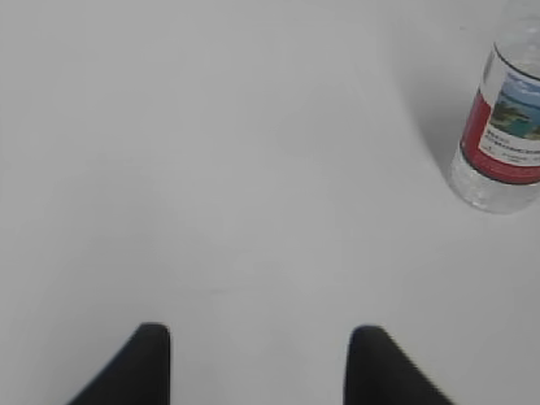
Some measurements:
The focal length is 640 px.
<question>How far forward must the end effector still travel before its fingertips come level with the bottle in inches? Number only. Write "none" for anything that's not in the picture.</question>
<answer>10.3</answer>
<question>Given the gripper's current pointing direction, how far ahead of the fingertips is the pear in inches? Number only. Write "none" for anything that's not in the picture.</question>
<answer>none</answer>
